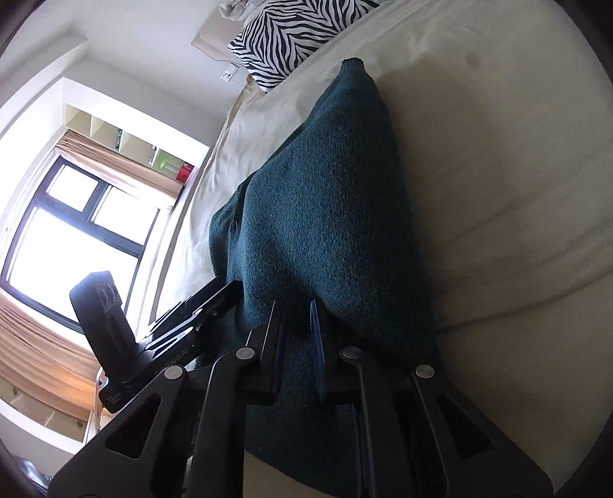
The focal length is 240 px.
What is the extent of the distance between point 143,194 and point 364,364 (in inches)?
106.94

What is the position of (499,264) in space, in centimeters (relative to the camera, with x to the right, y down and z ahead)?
(8.3, 0.8, 7.1)

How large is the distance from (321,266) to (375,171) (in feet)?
0.176

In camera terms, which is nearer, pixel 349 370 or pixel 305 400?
pixel 349 370

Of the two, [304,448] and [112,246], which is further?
[112,246]

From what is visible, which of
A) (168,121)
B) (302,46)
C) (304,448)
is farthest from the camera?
(168,121)

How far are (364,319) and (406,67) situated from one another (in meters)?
0.227

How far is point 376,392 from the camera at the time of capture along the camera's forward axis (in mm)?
56

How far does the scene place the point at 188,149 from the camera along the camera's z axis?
6.157ft

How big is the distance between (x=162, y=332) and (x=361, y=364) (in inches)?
8.62

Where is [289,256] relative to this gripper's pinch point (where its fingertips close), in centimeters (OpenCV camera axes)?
(-0.7, -3.0, 0.7)

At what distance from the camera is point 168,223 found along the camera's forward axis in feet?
6.754

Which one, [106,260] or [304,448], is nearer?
[304,448]

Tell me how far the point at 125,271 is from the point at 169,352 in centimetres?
247.1

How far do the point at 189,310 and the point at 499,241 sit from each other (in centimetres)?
26.8

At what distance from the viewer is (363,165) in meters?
0.110

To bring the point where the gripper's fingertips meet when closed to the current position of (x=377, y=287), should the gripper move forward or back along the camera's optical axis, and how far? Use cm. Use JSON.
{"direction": "back", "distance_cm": 4.1}

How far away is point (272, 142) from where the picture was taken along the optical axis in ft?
1.124

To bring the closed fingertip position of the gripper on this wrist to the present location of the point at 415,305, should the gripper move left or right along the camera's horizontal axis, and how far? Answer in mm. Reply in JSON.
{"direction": "right", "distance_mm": 45}

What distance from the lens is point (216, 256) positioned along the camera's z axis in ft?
0.856

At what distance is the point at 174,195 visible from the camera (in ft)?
7.315

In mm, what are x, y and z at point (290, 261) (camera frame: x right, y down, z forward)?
(-6, 10, 136)

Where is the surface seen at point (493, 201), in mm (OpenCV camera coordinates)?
(90, -20, 81)

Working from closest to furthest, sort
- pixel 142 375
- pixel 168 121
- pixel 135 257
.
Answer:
pixel 142 375 → pixel 168 121 → pixel 135 257

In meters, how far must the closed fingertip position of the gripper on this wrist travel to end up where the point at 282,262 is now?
0.031

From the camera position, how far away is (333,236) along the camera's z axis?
10.7cm

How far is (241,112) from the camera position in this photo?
751 millimetres
